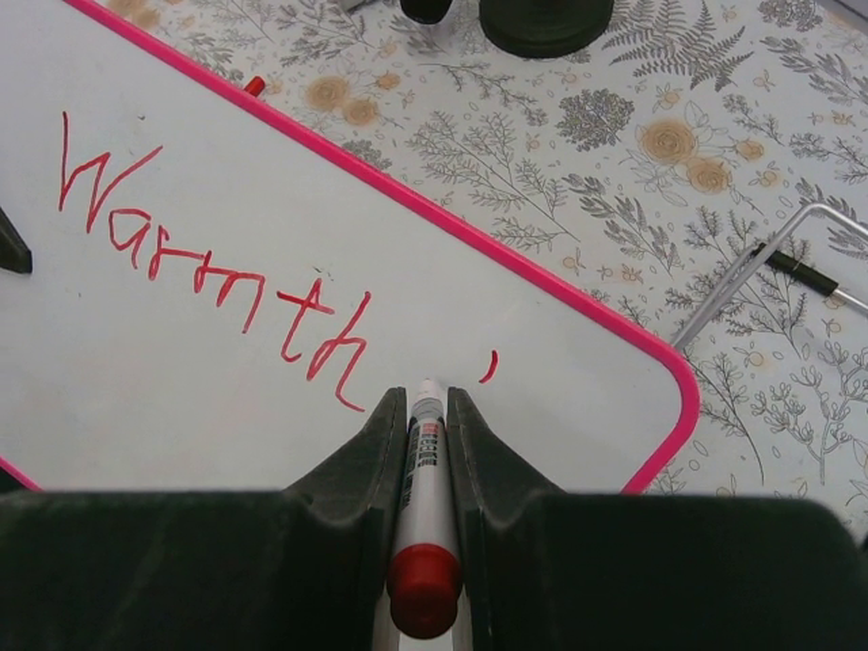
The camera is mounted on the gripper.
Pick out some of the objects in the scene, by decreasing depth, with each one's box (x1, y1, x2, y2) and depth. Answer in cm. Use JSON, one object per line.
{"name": "red pen", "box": [244, 76, 266, 98], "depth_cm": 47.7}
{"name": "black round base", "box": [480, 0, 614, 58], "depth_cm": 44.5}
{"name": "black marker", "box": [753, 244, 868, 315], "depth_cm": 34.3}
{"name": "black marker", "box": [0, 208, 33, 274], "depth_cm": 26.3}
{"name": "whiteboard with pink frame", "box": [0, 0, 698, 491], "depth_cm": 23.6}

